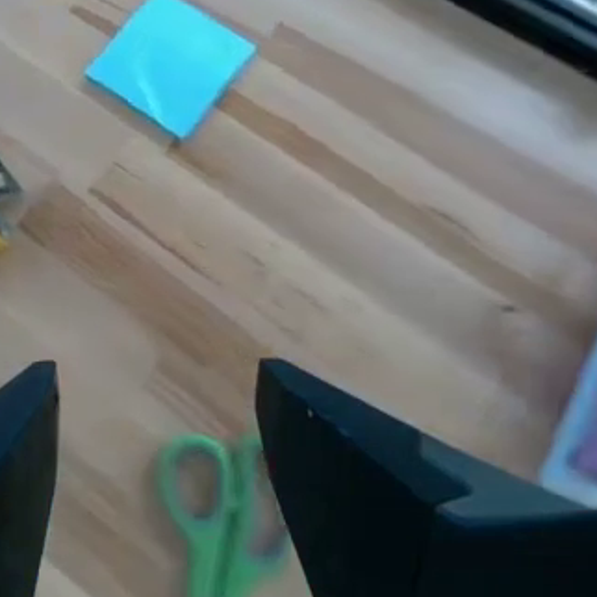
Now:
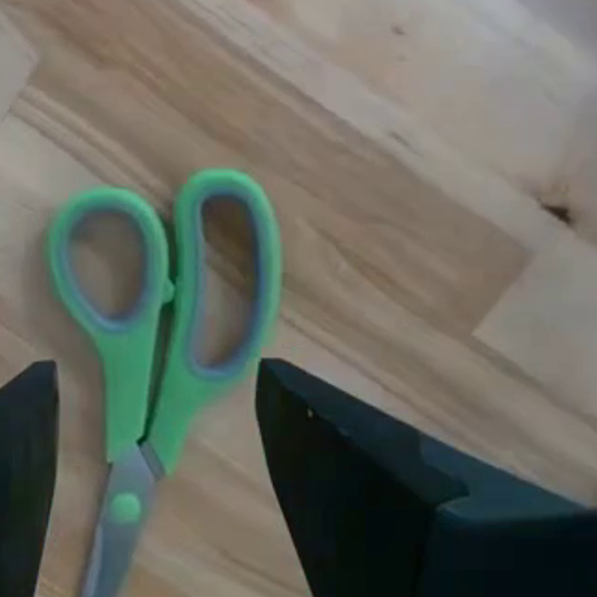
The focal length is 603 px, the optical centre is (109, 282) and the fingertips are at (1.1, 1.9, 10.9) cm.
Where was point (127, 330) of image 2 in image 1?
[205, 525]
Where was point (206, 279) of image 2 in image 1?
[258, 500]
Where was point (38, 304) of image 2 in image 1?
[151, 506]
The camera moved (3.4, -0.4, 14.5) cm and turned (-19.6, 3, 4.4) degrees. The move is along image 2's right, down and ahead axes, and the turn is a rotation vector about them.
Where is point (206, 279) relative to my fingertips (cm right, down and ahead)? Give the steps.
Same point in image 1: (258, 500)
Lens distortion: small
With the camera's turn undone = (258, 500) rotated by (19.6, -3, -4.4) degrees = (225, 274)
Shift in x = 225 - 206 = 19 px
Pixels from centre = 225 - 109 = 116 px
Depth = (focal length × move right - pixels from centre × move ahead) / shift = (603 × 3.4 - 116 × 14.5) / 19 = (2050.2 - 1682) / 19 = 368.2 / 19 = 19.4 cm
Right of the camera = (x - centre x) × depth / focal length = (206 - 109) × 19.4 / 603 = 3.1 cm
Down from the camera = (y - centre y) × depth / focal length = (279 - 282) × 19.4 / 603 = -0.1 cm
From the fingertips = (right, down, depth) - fingertips = (3.1, -0.1, 19.4) - (1.1, 1.9, 10.9) = (2.0, -2.0, 8.5) cm
Between the fingers? no
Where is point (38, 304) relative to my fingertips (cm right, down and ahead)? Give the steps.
Same point in image 1: (151, 506)
Lens distortion: small
With the camera's turn undone = (151, 506) rotated by (19.6, -3, -4.4) degrees = (126, 288)
Shift in x = 126 - 38 = 88 px
Pixels from centre = 126 - 109 = 17 px
Depth = (focal length × move right - pixels from centre × move ahead) / shift = (603 × 3.4 - 17 × 14.5) / 88 = (2050.2 - 246.5) / 88 = 1803.7 / 88 = 20.5 cm
Right of the camera = (x - centre x) × depth / focal length = (38 - 109) × 20.5 / 603 = -2.4 cm
Down from the camera = (y - centre y) × depth / focal length = (304 - 282) × 20.5 / 603 = 0.7 cm
From the fingertips = (right, down, depth) - fingertips = (-2.4, 0.7, 20.5) - (1.1, 1.9, 10.9) = (-3.5, -1.2, 9.6) cm
Between the fingers? no
